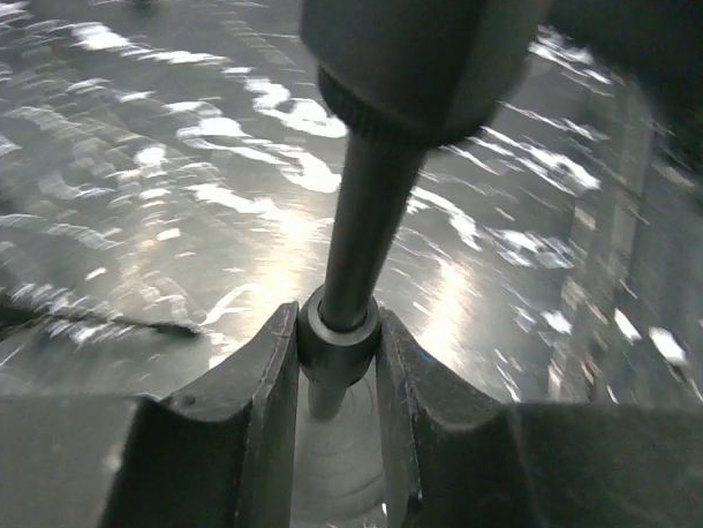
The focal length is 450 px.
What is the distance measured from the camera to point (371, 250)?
87 millimetres

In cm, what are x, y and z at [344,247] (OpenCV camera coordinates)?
(-0.1, -0.3, 8.8)

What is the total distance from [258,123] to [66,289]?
0.160 meters

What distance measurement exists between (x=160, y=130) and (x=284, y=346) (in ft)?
0.807

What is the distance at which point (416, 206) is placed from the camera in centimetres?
29.3

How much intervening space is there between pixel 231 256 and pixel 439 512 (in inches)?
9.37

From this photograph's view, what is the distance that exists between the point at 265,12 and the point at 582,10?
23.5 cm

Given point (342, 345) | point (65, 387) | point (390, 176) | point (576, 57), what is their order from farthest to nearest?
point (576, 57), point (65, 387), point (342, 345), point (390, 176)

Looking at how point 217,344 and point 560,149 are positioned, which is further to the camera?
point 560,149

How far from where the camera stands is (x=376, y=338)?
0.124 metres

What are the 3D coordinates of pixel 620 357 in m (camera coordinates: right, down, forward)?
(0.167, 0.058, 0.281)

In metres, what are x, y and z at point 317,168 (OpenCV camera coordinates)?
(-0.022, -0.062, 0.296)

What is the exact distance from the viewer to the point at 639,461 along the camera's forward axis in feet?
0.104

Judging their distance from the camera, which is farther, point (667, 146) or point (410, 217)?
point (667, 146)

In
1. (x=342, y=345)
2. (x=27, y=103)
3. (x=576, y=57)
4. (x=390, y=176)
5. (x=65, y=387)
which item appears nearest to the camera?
(x=390, y=176)

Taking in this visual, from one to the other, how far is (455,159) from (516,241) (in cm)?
6.7

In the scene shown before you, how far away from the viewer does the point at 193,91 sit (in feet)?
1.000

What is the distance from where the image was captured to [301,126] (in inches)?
11.90

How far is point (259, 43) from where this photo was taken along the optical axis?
31.6cm

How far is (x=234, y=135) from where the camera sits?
0.299 m

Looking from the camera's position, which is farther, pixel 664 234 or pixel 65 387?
pixel 664 234

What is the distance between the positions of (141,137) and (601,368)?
1.078 ft

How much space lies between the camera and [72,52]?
0.307 m
